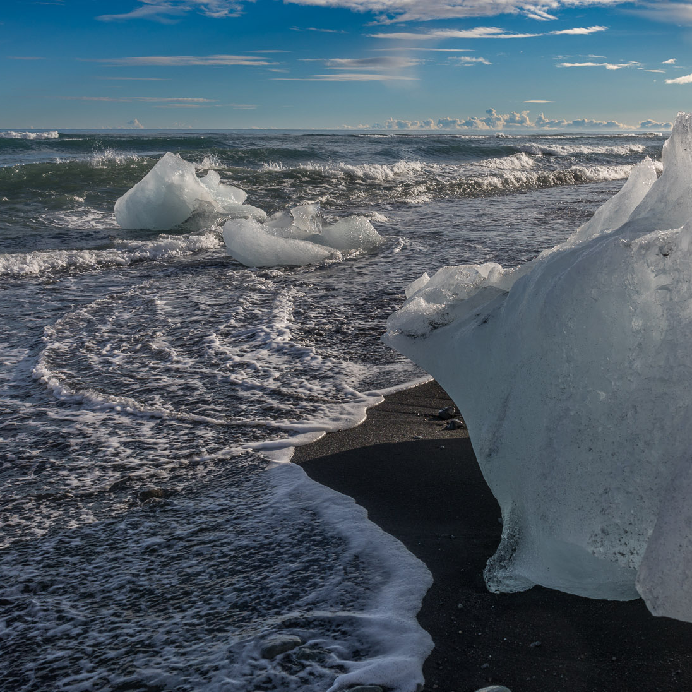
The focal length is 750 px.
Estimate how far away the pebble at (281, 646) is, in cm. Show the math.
Edge pixels: (260, 656), (301, 638)
True size ≈ 12.5 cm
Apparent size = √((301 − 260)² + (656 − 638)²) = 45 px
Distance from the camera = focal length × true size / apparent size = 750 × 12.5 / 45 = 208.3 cm
